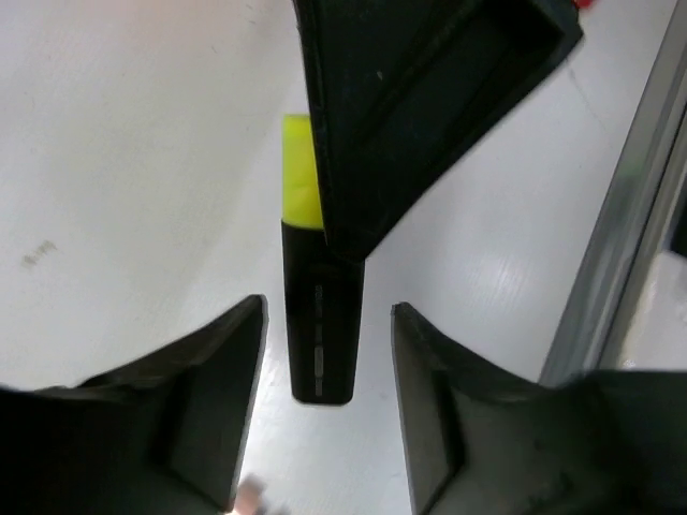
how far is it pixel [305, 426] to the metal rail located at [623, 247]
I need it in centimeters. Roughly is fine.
roughly 30 cm
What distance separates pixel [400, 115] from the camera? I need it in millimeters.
Approximately 108 mm.
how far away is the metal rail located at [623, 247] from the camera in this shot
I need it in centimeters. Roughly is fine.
35 cm.
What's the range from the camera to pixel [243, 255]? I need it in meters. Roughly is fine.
The depth is 0.32 m.
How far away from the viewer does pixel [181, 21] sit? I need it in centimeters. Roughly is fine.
33 cm from the camera.
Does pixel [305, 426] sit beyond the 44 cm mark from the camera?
no
